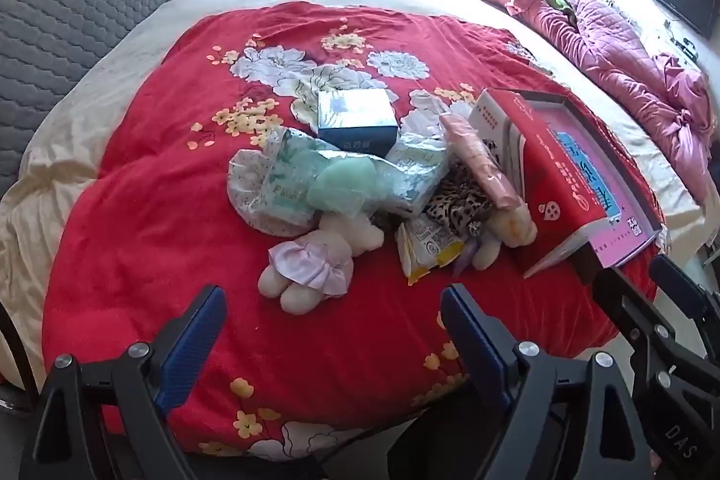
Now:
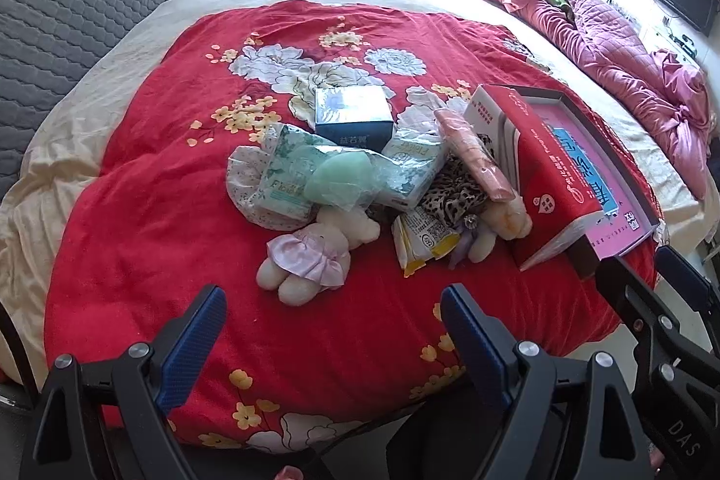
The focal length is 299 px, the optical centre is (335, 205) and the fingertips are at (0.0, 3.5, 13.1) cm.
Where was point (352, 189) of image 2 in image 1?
[356, 195]
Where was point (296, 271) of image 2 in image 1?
[298, 279]
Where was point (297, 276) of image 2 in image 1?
[300, 285]
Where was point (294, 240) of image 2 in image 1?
[297, 247]
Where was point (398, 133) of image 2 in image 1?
[402, 138]
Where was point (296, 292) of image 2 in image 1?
[299, 300]
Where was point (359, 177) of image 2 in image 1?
[363, 183]
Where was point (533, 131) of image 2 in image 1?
[538, 137]
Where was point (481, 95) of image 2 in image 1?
[486, 100]
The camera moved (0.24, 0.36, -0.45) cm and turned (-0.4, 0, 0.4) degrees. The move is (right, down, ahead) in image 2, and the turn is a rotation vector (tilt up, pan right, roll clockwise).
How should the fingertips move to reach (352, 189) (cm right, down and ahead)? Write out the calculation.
Same point in image 1: (356, 195)
Lens distortion: small
With the camera's turn undone = (356, 195) rotated by (0.4, 0, -0.4) degrees = (356, 193)
Disparity in x = 356 - 352 = 4 px, too small to triangulate
Depth ≈ 23.3 cm
Right of the camera = (x - centre x) × depth / focal length = (352 - 335) × 23.3 / 299 = 1.3 cm
Down from the camera = (y - centre y) × depth / focal length = (189 - 205) × 23.3 / 299 = -1.2 cm
Offset = (right, down, depth) - fingertips = (1.3, -1.2, 23.3) - (0.0, 3.5, 13.1) = (1.3, -4.7, 10.2) cm
Between the fingers? no
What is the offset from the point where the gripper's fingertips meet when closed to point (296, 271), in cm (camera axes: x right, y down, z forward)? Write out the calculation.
Same point in image 1: (298, 279)
Lens distortion: small
With the camera's turn undone = (298, 279) rotated by (0.4, 0, -0.4) degrees = (299, 277)
Disparity in y = 277 - 271 = 6 px, too small to triangulate
Depth ≈ 21.0 cm
Right of the camera = (x - centre x) × depth / focal length = (296 - 335) × 21.0 / 299 = -2.7 cm
Down from the camera = (y - centre y) × depth / focal length = (271 - 205) × 21.0 / 299 = 4.6 cm
Offset = (right, down, depth) - fingertips = (-2.7, 4.6, 21.0) - (0.0, 3.5, 13.1) = (-2.7, 1.1, 7.9) cm
Between the fingers? no
